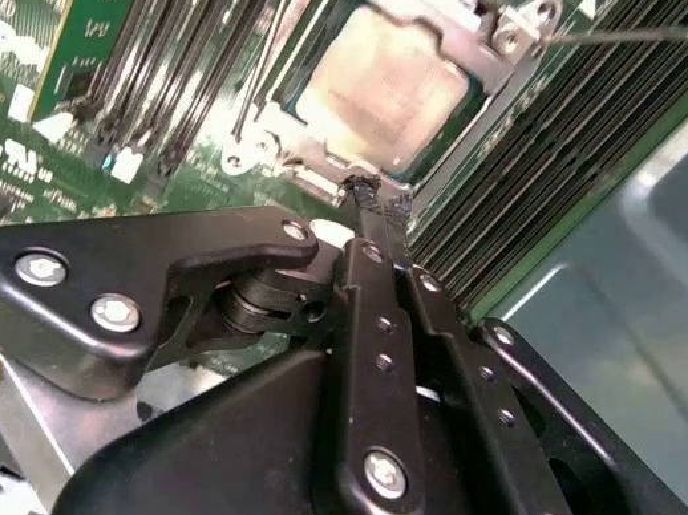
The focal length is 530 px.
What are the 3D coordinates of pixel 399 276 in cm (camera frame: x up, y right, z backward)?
(-0.5, 1.4, -13.1)

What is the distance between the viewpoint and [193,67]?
0.163 meters

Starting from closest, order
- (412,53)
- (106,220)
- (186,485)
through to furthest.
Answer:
(186,485), (106,220), (412,53)

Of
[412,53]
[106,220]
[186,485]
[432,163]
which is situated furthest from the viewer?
[432,163]

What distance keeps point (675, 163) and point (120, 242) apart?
0.178 metres

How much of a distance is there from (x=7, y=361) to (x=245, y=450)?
0.034 meters

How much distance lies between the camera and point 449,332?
0.352 ft

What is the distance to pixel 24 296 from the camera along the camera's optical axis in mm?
63

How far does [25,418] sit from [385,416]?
0.153 feet

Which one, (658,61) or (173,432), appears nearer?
(173,432)

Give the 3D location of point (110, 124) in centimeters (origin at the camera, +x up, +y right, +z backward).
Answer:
(4.3, -7.5, -16.6)

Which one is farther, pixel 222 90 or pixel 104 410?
pixel 222 90

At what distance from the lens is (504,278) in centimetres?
20.8

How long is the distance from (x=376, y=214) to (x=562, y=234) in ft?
0.283

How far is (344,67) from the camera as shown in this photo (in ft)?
0.522

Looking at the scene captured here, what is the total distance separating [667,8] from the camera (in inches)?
6.17

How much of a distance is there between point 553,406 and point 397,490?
57 mm

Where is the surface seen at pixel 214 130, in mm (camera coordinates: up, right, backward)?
(43, -43, -175)

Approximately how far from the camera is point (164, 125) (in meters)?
0.172

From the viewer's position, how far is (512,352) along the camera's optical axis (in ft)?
0.378

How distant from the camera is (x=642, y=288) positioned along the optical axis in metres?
0.163

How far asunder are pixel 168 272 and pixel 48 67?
88 mm

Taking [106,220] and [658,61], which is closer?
[106,220]
